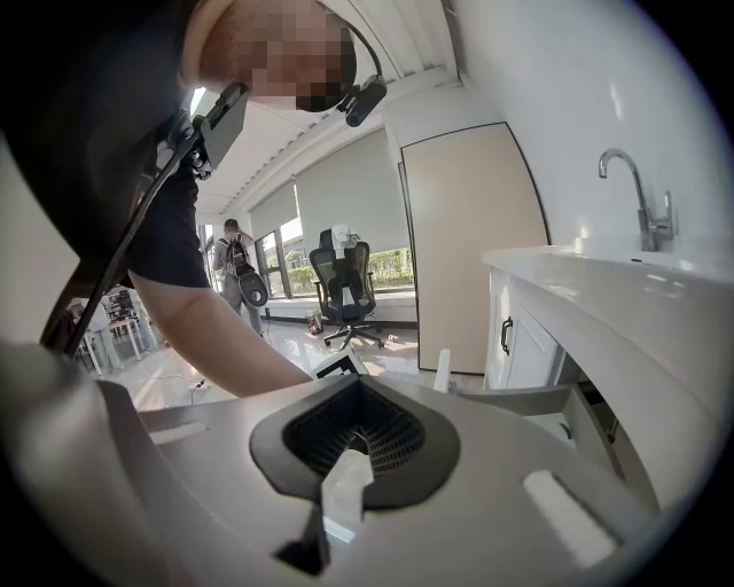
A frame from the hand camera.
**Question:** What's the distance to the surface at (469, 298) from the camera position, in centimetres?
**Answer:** Maybe 102.1cm.

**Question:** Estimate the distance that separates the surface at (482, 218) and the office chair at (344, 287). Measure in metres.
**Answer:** Best guess: 1.185m.

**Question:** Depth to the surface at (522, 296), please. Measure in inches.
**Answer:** That's 14.2in.

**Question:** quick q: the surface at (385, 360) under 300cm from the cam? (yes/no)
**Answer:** yes

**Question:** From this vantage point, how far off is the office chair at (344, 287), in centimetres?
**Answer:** Somewhere near 152.6cm.

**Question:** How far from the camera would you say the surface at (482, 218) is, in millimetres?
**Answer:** Roughly 961mm from the viewpoint.

